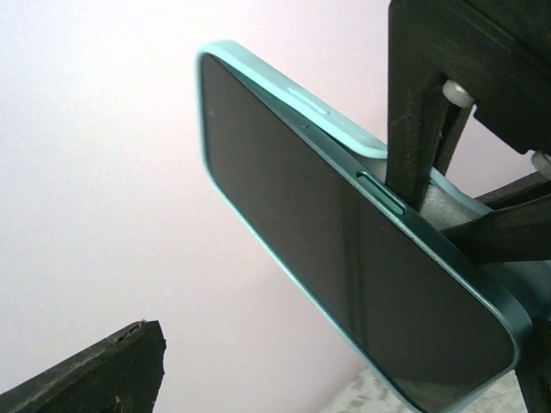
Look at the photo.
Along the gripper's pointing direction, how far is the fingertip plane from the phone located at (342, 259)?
34 mm
